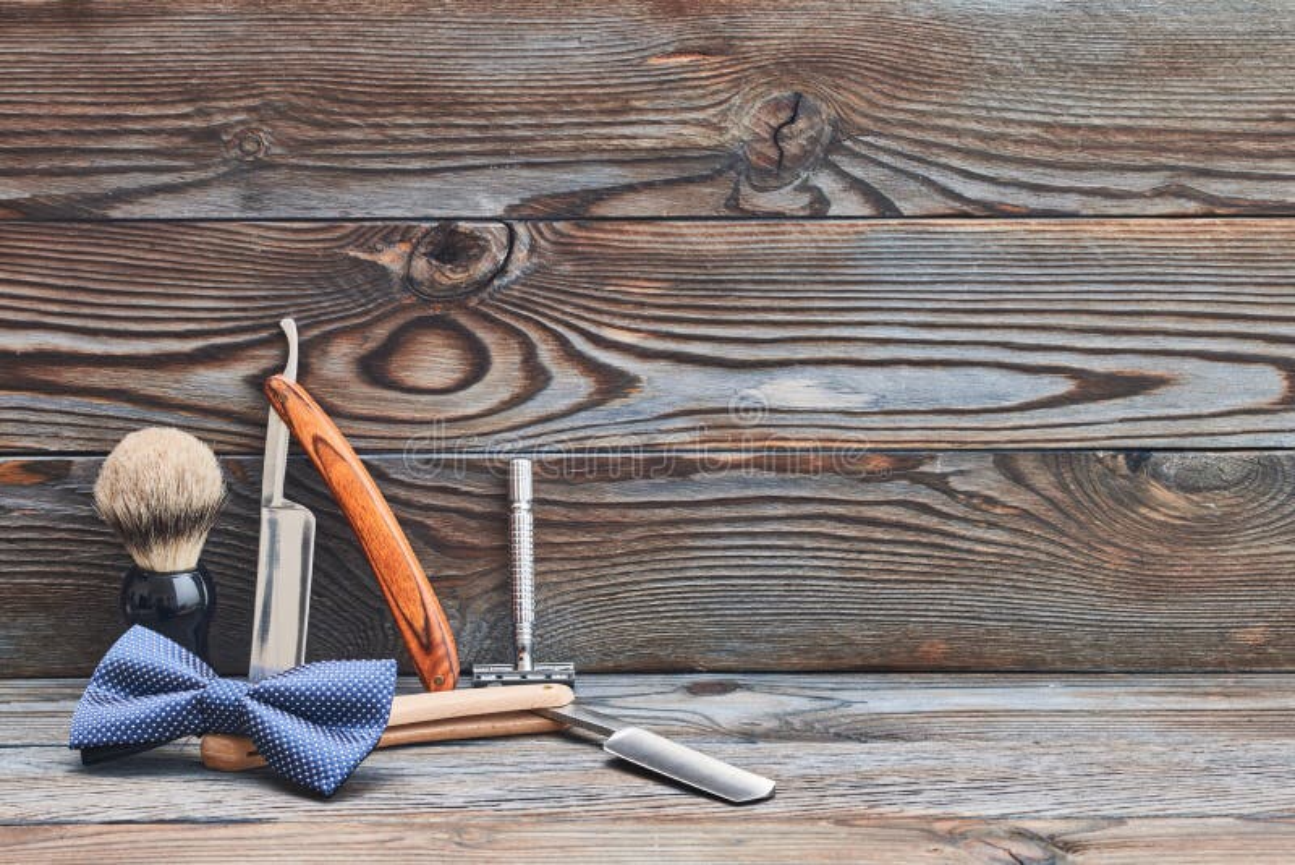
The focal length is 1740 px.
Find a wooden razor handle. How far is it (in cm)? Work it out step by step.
Position in the image: (429, 721)
Edge pixels: (203, 757), (572, 695)
Span in the image = √((572 - 203)² + (757 - 695)²) = 374 px
Physical span ≈ 14.5 cm
Depth = focal length · physical span / span in the image = 1740 · 14.5 / 374 = 67.5 cm
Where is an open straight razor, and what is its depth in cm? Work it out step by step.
Position in the image: (280, 553)
Edge pixels: (274, 673), (287, 319)
Span in the image = √((287 - 274)² + (673 - 319)²) = 354 px
Physical span ≈ 14.6 cm
Depth = focal length · physical span / span in the image = 1740 · 14.6 / 354 = 71.8 cm
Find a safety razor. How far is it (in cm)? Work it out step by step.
Position in the image: (522, 595)
Edge pixels: (520, 459), (523, 684)
Span in the image = √((523 - 520)² + (684 - 459)²) = 225 px
Physical span ≈ 9.7 cm
Depth = focal length · physical span / span in the image = 1740 · 9.7 / 225 = 75.0 cm
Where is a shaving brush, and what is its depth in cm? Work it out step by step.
Position in the image: (164, 528)
Edge pixels: (152, 428), (182, 645)
Span in the image = √((182 - 152)² + (645 - 428)²) = 219 px
Physical span ≈ 8.9 cm
Depth = focal length · physical span / span in the image = 1740 · 8.9 / 219 = 70.7 cm
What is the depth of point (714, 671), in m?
0.780
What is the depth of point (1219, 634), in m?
0.784
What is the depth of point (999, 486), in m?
0.780
